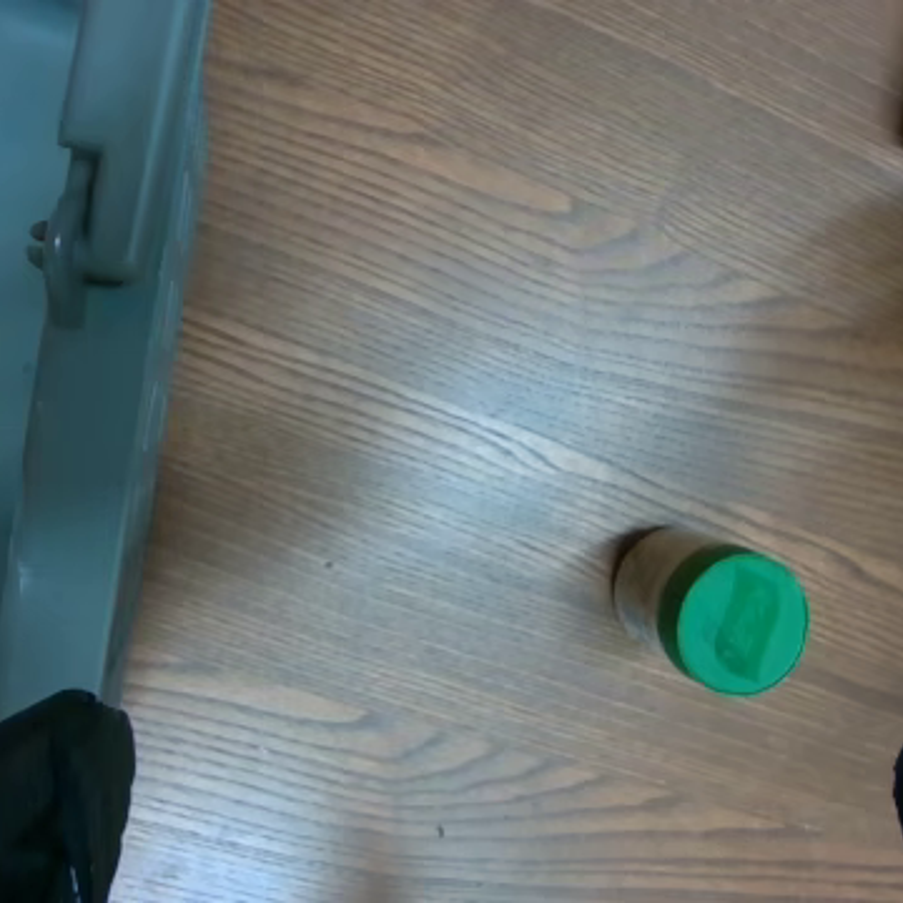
The estimated width of the green-lidded jar is 5.9 cm.
From the lens, the green-lidded jar is about 36.1 cm away.
Physically, the green-lidded jar is about 10.1 cm in length.
